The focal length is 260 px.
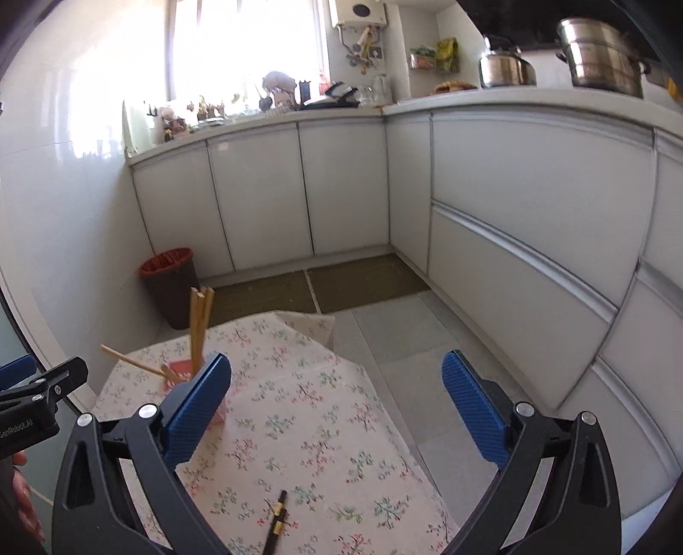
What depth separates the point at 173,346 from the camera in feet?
1.73

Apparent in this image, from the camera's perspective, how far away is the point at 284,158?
1043 millimetres

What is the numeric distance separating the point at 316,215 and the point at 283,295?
0.40 metres

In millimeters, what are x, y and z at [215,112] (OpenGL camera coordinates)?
(-784, 1096, -1302)

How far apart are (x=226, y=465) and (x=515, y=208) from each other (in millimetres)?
782

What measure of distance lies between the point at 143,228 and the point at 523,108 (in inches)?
57.97

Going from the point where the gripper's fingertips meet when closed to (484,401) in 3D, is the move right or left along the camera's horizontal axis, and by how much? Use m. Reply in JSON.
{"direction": "right", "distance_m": 0.048}

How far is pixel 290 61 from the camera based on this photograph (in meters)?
1.27

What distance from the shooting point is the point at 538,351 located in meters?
0.50

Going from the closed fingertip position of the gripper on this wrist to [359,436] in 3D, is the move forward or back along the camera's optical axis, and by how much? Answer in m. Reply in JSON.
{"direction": "forward", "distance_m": 0.215}

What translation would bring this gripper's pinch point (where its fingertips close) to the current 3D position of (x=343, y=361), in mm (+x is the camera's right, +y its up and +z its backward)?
(11, -115, -358)

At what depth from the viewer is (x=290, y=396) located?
16.54 inches

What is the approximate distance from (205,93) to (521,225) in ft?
6.12

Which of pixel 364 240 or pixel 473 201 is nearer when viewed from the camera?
pixel 473 201

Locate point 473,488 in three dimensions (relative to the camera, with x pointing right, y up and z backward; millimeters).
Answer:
(315, -477, -406)

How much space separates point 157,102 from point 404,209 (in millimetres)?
1606

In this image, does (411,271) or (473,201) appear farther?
(411,271)

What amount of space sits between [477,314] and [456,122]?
0.61 m

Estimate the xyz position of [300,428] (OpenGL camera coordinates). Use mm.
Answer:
(-57, -228, -363)

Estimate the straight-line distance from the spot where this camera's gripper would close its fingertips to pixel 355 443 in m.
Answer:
0.29

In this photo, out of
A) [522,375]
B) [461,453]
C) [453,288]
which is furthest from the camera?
[453,288]

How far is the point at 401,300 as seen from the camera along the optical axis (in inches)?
42.34

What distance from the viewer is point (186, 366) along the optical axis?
376 millimetres

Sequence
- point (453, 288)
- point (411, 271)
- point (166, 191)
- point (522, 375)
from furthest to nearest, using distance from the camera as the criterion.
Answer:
point (411, 271) > point (166, 191) > point (453, 288) > point (522, 375)

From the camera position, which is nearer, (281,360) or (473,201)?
(281,360)

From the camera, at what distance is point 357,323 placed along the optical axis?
3.225 ft

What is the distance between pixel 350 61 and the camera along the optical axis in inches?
49.91
